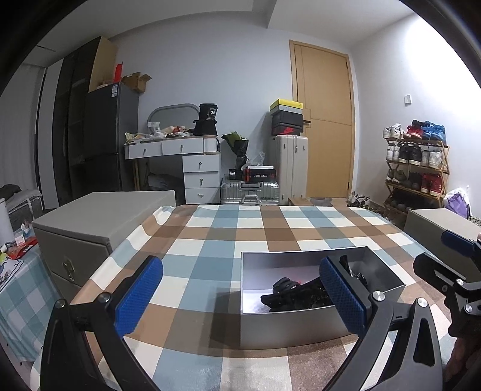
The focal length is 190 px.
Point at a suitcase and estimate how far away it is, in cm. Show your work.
Position in the image: (288, 156)
Edge pixels: (288, 135), (288, 198)
Span in the image = 198 - 135 = 63 px
True span ≈ 58.0 cm
Distance = focal length * true span / span in the image = 190 * 58.0 / 63 = 174.9 cm
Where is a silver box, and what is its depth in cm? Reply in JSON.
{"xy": [264, 329], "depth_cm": 13.3}
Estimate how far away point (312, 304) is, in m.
0.167
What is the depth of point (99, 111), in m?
1.323
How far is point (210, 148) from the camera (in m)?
1.623
